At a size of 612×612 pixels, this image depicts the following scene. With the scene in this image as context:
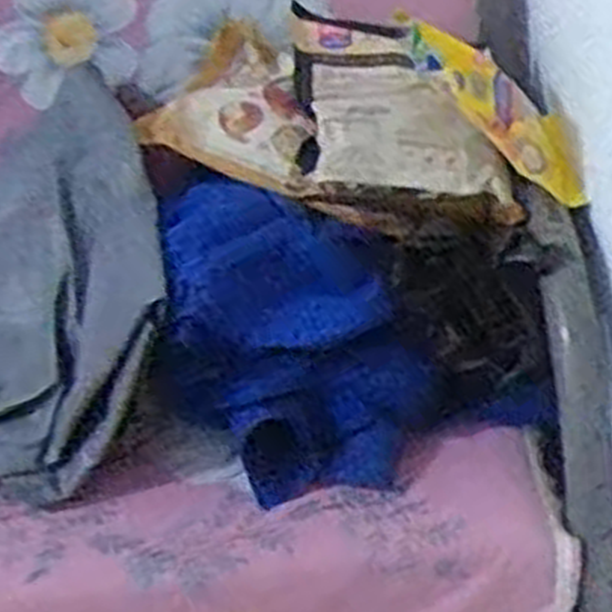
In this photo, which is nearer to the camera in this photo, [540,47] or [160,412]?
[160,412]

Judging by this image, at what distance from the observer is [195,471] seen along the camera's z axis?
1129 mm

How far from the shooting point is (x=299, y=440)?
1.115m

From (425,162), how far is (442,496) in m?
0.324

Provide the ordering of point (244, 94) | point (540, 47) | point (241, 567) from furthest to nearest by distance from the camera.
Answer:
point (540, 47) → point (244, 94) → point (241, 567)

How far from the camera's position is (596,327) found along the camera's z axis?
1.062 m

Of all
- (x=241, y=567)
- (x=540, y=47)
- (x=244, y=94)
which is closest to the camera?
(x=241, y=567)

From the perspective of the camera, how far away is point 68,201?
1.268m

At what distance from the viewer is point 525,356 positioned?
1.077 meters

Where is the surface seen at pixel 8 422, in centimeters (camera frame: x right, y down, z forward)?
(-29.5, 11.6, 115.5)

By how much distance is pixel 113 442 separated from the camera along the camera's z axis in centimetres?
112.1

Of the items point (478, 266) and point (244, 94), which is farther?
point (244, 94)

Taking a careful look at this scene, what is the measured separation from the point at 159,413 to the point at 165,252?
0.519ft

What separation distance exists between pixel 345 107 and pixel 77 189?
1.019 feet

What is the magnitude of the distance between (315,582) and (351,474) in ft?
0.376

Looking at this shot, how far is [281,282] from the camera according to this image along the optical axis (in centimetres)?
108.5

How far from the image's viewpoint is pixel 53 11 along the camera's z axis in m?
1.292

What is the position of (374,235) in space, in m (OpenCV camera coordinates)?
(0.067, -0.068, 1.101)

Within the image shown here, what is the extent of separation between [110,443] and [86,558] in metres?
0.112

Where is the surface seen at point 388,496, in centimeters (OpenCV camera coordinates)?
(7.9, 18.4, 109.2)

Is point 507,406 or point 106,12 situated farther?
point 106,12

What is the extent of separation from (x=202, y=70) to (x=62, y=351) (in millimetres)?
391

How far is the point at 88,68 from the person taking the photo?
133.5 cm
